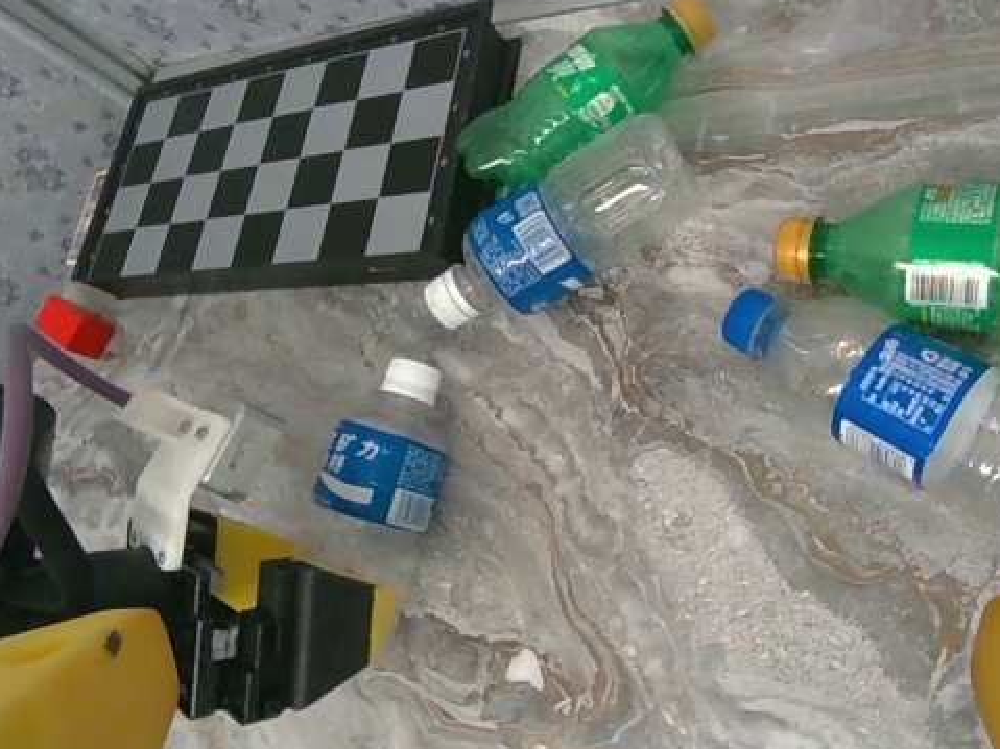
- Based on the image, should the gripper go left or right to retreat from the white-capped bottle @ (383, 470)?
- right
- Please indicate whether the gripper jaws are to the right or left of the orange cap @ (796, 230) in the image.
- left
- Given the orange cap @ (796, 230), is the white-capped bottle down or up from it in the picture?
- down
